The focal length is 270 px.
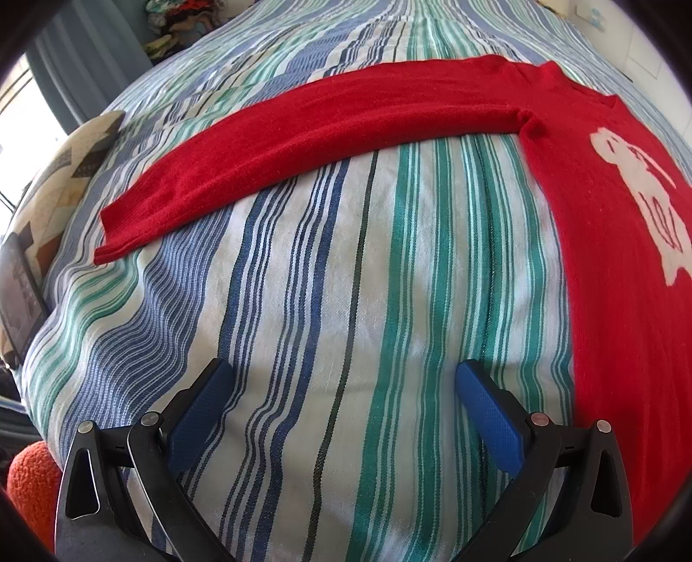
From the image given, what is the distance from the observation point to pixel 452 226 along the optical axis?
0.108 metres

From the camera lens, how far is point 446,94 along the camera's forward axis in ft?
0.479

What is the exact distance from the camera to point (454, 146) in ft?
0.421

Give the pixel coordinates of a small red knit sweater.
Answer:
[606, 277]

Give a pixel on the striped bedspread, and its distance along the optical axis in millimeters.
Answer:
[346, 303], 102 millimeters

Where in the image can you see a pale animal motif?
(640, 190)

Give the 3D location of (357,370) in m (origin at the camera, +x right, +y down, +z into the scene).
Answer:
(0.005, 0.030, 0.091)

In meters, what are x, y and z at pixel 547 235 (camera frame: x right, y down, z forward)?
(0.100, -0.024, 0.100)

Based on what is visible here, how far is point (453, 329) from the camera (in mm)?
92

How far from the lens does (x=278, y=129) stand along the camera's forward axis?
0.148 m

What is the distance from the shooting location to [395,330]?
0.095m

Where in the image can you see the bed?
(303, 303)

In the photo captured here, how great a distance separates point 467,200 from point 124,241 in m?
0.212

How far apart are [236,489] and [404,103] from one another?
0.716 feet

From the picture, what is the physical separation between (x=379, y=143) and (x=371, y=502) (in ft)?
0.533

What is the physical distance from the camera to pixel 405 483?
68mm

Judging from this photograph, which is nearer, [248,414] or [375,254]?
[248,414]

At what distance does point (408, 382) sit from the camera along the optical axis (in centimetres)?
8.6

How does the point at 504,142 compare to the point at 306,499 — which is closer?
the point at 306,499

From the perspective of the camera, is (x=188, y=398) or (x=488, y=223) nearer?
(x=188, y=398)

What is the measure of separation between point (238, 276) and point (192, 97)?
276mm
